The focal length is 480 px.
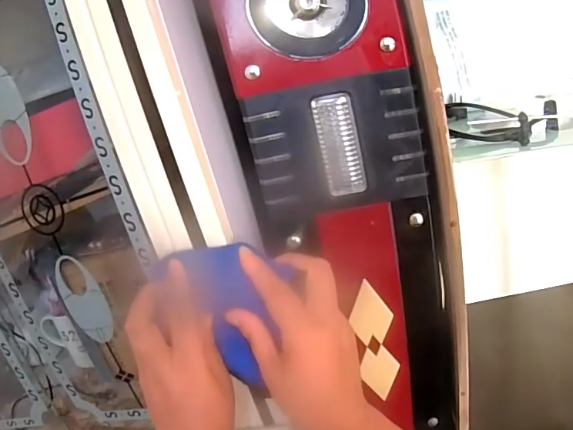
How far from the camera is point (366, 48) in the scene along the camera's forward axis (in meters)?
0.403

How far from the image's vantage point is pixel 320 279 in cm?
36.4

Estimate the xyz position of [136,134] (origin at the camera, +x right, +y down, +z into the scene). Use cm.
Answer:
(-11.2, -6.3, 34.2)

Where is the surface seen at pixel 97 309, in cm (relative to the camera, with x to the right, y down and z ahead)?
(-18.0, 8.5, 41.8)

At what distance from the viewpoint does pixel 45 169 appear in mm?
562

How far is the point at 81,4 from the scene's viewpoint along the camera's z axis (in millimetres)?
308

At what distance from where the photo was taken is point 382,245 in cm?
47.1

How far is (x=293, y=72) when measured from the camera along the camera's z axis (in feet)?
1.353

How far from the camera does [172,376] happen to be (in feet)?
1.101

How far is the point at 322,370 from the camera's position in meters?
0.330

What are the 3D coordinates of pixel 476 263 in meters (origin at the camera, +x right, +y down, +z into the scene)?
(0.355, 0.081, 0.837)

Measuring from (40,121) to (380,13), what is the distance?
16.95 inches

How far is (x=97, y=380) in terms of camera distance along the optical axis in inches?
23.34
